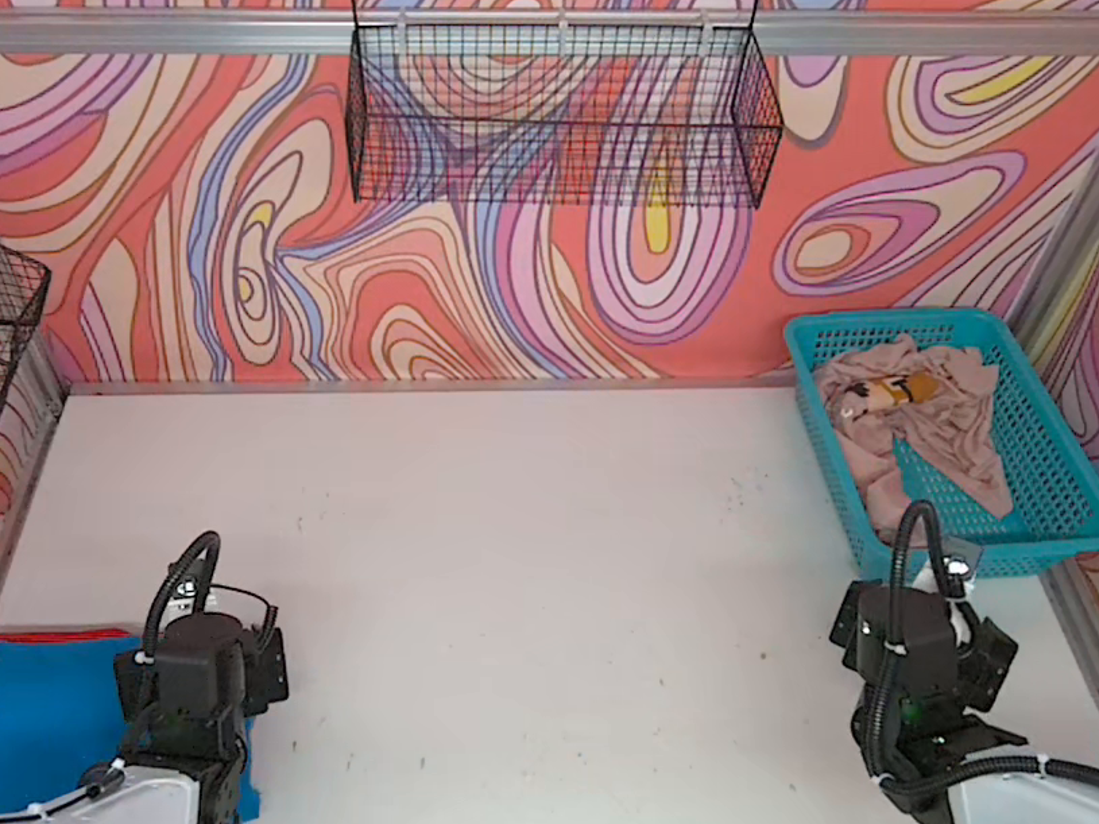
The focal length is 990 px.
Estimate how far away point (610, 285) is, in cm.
118.7
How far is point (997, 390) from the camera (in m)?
1.150
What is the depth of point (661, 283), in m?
1.185
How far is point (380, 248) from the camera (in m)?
1.132
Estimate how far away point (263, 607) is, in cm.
81.8
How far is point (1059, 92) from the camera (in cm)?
100.4
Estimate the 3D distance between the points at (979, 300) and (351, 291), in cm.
76.1
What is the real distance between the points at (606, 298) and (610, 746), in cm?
54.1
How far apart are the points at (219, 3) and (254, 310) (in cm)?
36.1
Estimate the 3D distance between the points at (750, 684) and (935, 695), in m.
0.295
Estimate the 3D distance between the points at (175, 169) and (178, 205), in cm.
4.6
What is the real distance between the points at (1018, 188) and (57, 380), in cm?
115.5
